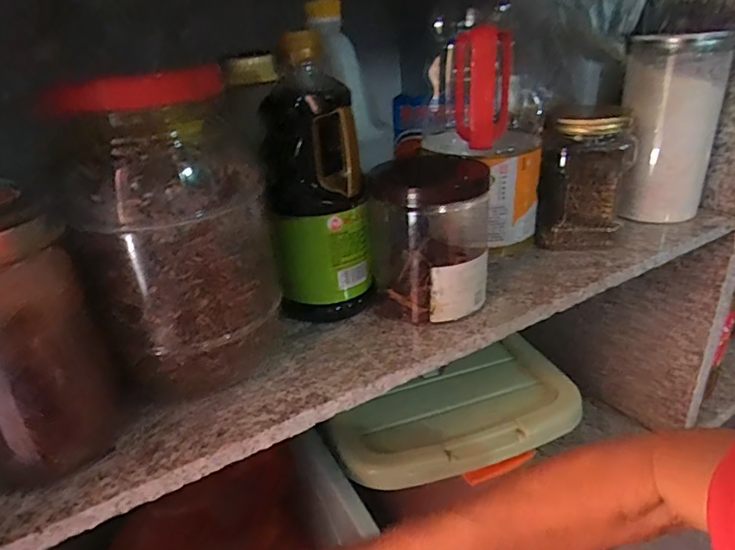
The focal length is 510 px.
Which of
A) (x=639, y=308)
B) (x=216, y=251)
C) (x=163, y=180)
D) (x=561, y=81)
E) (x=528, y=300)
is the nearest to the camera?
(x=163, y=180)

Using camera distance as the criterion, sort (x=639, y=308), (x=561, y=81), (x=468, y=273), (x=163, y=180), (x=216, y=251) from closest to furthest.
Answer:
(x=163, y=180), (x=216, y=251), (x=468, y=273), (x=561, y=81), (x=639, y=308)

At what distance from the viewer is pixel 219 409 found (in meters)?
0.34

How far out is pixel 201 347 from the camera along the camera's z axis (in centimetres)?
32.3

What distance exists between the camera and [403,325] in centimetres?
42.5

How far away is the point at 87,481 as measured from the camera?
292 mm

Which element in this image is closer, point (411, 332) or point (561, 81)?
point (411, 332)

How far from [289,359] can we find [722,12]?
568 mm

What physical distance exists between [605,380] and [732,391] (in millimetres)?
225

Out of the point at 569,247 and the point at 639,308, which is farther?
the point at 639,308

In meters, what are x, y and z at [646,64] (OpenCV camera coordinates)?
(0.312, -0.236, 0.566)

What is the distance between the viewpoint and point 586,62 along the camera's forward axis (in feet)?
1.87

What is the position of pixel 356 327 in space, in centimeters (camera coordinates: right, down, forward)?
(-0.9, 4.4, 42.3)

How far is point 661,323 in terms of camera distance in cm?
71.4

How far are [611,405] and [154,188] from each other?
0.80 m

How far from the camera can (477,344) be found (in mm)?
407

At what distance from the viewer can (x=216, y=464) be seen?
0.31 metres

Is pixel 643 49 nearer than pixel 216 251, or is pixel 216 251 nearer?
pixel 216 251

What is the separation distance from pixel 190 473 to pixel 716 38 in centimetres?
62.0

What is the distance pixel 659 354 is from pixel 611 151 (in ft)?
1.25

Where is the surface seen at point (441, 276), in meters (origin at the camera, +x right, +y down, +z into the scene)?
(0.058, 0.001, 0.395)

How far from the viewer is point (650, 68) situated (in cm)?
56.9

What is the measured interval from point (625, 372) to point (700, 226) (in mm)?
297
